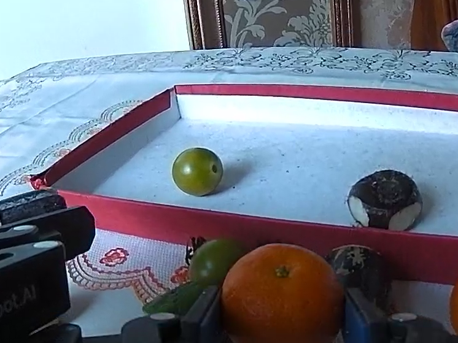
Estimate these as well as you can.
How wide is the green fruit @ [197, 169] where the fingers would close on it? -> About 3.3 cm
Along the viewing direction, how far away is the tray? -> About 36.4 cm
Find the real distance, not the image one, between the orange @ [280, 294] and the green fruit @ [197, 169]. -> About 18.5 cm
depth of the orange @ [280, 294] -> About 12.5 cm
